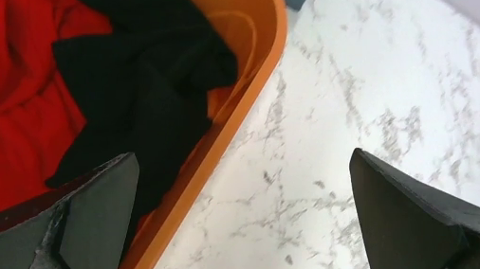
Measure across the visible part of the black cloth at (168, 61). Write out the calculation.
Actual size ≈ 15.2 cm
Edges: (58, 68), (235, 57)
Apparent size = √((235 − 58)² + (68 − 57)²) = 177 px
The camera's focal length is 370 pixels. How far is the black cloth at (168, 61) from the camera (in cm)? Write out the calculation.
Depth = focal length × actual size ÷ apparent size = 370 × 15.2 ÷ 177 = 31.8 cm
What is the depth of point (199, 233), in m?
0.371
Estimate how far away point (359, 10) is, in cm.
54.0
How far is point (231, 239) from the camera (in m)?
0.379
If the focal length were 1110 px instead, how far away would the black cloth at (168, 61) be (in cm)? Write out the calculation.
Depth = focal length × actual size ÷ apparent size = 1110 × 15.2 ÷ 177 = 95.3 cm
